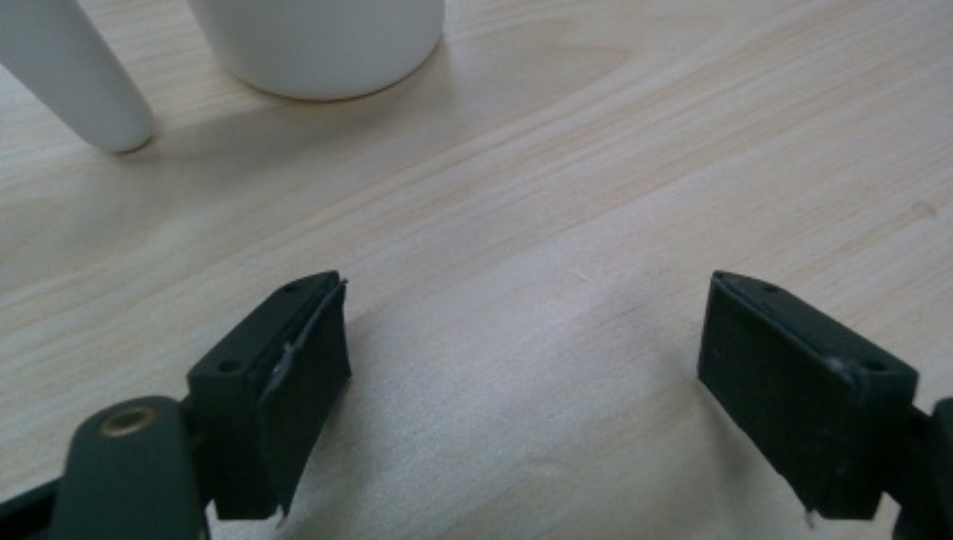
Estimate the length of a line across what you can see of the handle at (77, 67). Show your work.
Physical size ≈ 2.0 cm
Endpoints: (38, 95), (106, 48)
Apparent size = sqrt((106 - 38)^2 + (95 - 48)^2) = 83 px
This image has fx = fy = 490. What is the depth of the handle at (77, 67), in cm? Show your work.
Depth = focal length * physical size / apparent size = 490 * 2.0 / 83 = 11.8 cm
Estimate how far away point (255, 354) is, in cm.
6.4
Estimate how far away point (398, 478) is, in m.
0.097
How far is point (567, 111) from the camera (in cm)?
14.4
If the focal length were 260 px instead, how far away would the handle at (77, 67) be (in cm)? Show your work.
Depth = focal length * physical size / apparent size = 260 * 2.0 / 83 = 6.3 cm
